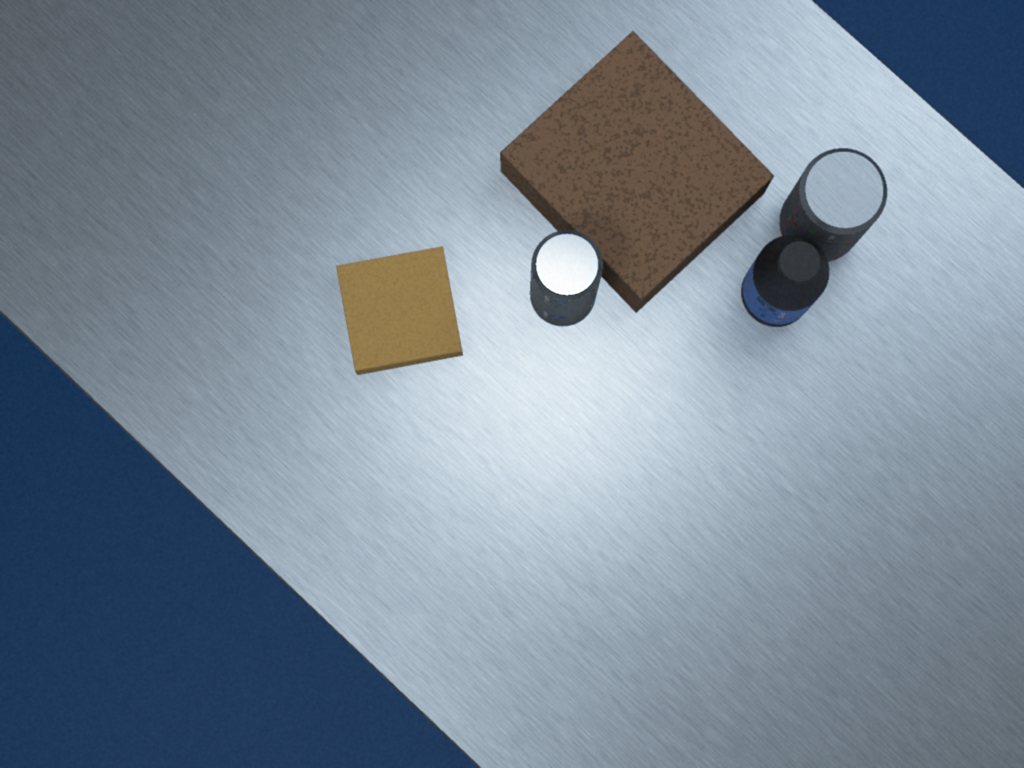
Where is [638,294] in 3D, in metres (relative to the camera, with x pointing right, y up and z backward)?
(0.097, 0.069, -1.533)

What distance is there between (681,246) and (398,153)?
0.249 m

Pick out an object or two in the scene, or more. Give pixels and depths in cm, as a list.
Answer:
- box (635, 169): 154.5 cm

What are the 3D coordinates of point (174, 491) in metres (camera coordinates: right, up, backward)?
(-0.412, -0.131, -2.431)

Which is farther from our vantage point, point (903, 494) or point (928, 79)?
point (928, 79)

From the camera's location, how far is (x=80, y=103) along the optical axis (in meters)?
1.621

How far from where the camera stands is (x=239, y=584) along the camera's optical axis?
2417 millimetres

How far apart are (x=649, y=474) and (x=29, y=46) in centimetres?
61.3

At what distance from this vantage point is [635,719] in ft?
5.115

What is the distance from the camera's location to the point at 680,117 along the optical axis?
155.0 cm

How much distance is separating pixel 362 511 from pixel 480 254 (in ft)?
0.744

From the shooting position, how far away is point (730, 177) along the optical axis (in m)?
1.544

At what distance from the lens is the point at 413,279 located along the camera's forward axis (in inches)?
62.01

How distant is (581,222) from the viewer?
1.540 meters

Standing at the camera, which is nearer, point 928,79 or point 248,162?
point 248,162

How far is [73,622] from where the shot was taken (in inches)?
94.94

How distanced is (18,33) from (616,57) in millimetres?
491
